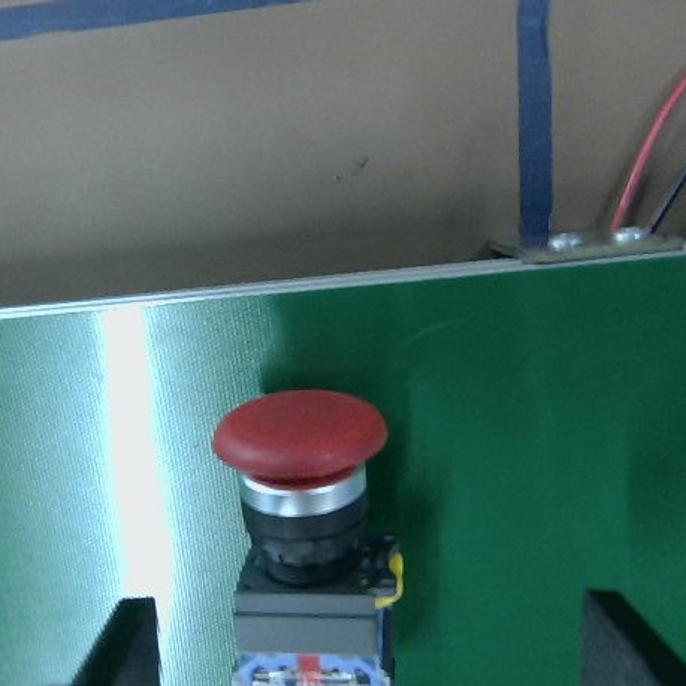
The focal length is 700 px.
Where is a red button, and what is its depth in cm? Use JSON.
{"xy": [292, 440], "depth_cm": 15.2}
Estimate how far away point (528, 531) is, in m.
0.176
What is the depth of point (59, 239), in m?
0.248
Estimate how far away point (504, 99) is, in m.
0.219
